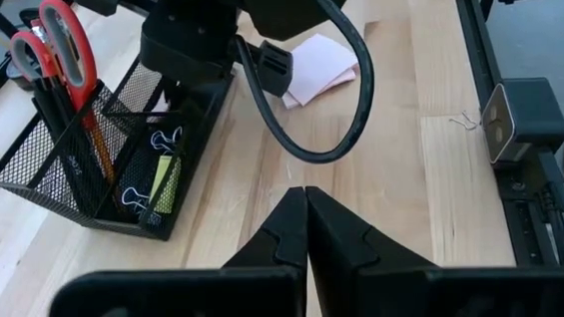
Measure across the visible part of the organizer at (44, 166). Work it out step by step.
Actual span ≈ 16.9 cm
Edge pixels: (73, 220), (136, 59)
Span in pixels = sqrt((136 - 73)^2 + (220 - 59)^2) = 173 px
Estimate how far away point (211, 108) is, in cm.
34.3
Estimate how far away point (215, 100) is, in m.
0.351
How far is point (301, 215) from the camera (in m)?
0.082
